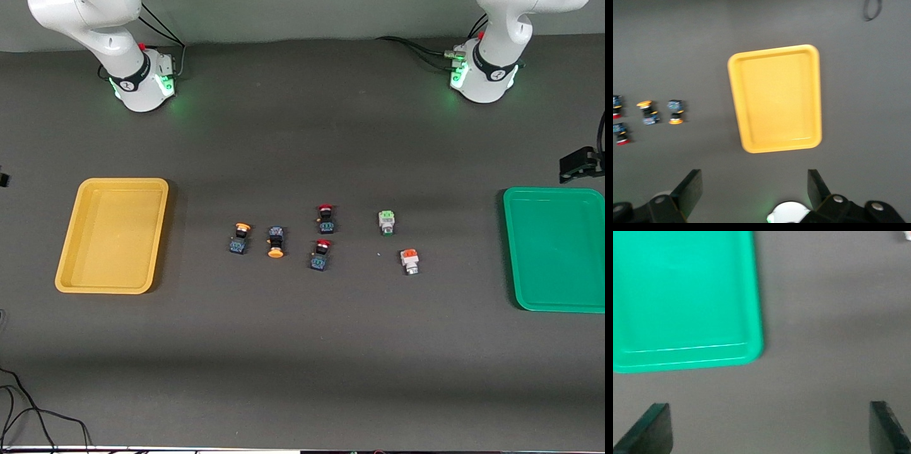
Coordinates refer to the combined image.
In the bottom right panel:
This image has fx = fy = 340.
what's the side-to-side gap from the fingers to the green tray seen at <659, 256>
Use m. 0.200 meters left
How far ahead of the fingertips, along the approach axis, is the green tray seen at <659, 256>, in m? 0.375 meters
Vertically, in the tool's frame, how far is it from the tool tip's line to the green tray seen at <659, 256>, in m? 0.091 meters up
